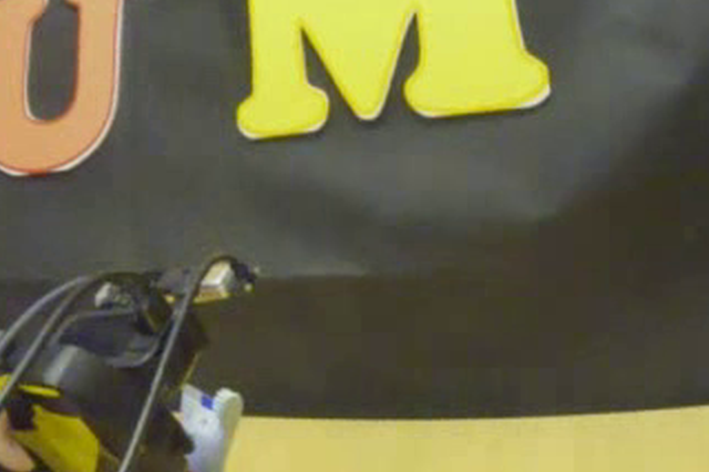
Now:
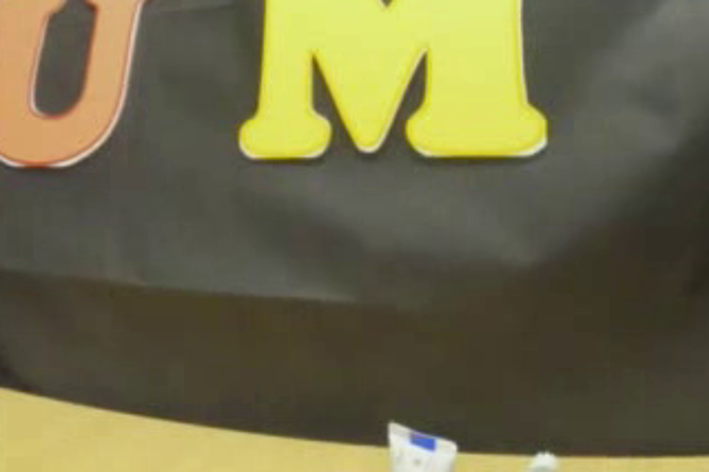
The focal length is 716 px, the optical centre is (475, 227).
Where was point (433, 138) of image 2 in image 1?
[433, 98]
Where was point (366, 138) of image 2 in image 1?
[365, 105]
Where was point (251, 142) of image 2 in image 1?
[250, 123]
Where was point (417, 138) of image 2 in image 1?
[417, 99]
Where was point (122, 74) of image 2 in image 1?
[113, 69]
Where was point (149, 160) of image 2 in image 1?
[150, 153]
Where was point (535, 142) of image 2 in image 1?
[538, 91]
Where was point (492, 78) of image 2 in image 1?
[487, 30]
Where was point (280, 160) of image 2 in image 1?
[281, 138]
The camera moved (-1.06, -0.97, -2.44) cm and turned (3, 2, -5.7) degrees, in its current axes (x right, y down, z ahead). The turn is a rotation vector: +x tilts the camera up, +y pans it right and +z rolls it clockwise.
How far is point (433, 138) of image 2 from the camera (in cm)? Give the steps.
In image 1: (433, 98)
Lens distortion: too large to triangulate
Depth by eye ~ 76.5 cm
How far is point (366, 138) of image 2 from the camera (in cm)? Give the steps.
In image 1: (365, 105)
Lens distortion: too large to triangulate
Depth by eye ~ 78.8 cm
